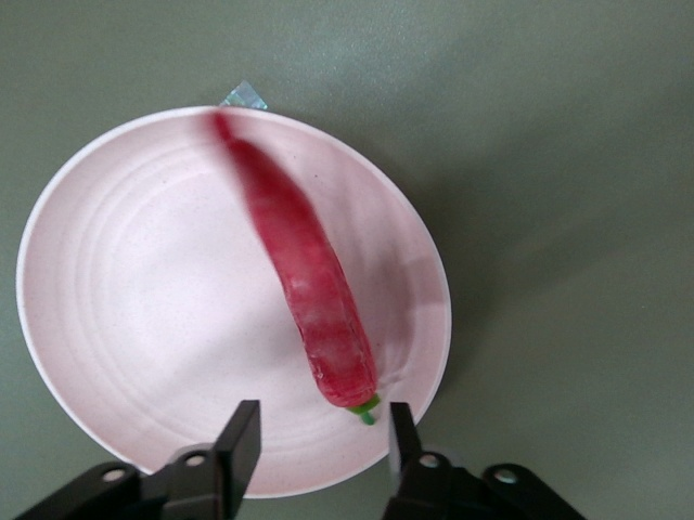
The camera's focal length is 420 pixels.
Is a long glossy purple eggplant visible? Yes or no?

no

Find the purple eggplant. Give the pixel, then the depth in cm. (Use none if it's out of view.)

none

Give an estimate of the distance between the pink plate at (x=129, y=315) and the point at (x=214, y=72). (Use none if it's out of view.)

12.5 centimetres

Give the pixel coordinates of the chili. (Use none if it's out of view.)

(x=304, y=288)

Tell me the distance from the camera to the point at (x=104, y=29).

17.6 centimetres

